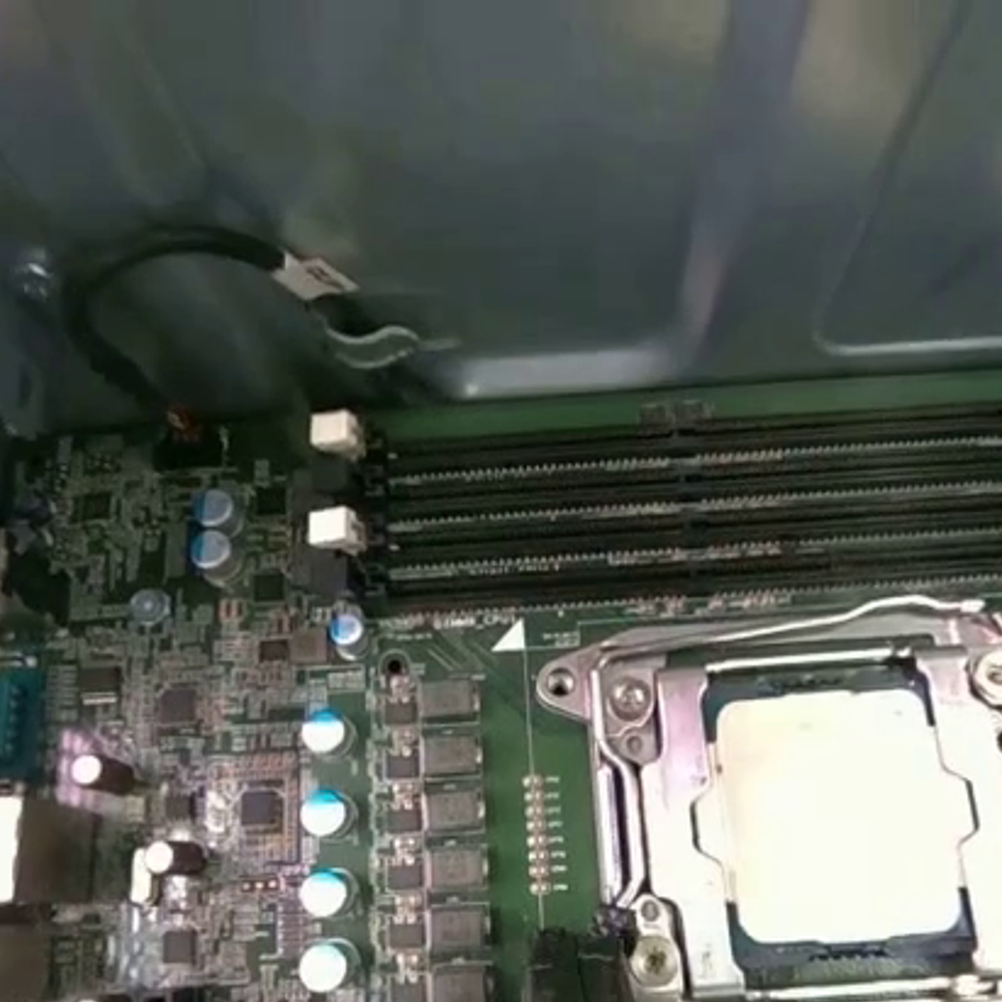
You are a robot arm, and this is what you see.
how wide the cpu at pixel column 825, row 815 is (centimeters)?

approximately 5.0 cm

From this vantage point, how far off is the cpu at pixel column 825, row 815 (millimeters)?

approximately 173 mm

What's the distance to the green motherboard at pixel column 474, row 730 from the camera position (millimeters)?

approximately 187 mm

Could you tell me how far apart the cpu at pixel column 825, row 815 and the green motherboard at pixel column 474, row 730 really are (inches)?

approximately 2.6 in

